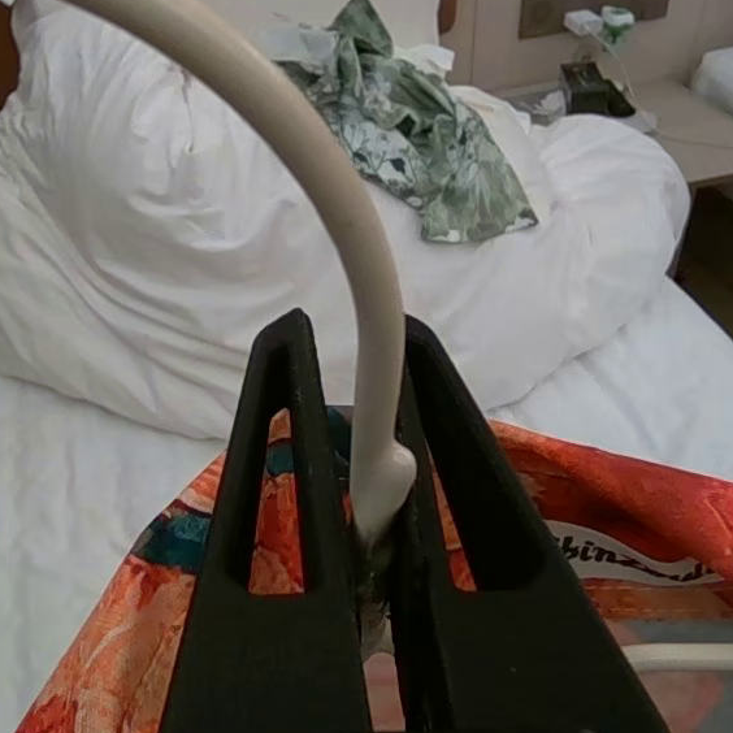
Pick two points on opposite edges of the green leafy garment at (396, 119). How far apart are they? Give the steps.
True size ≈ 34.5 cm
Edge pixels: (313, 28), (501, 233)
Size in the image = √((501 - 313)² + (233 - 28)²) = 278 px
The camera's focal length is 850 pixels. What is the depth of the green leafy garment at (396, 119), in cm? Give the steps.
Depth = focal length · true size / size in the image = 850 · 34.5 / 278 = 105.5 cm
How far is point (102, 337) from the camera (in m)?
1.114
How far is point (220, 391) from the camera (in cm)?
106.3
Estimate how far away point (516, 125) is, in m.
1.229
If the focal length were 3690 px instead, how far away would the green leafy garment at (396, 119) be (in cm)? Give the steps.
Depth = focal length · true size / size in the image = 3690 · 34.5 / 278 = 457.9 cm
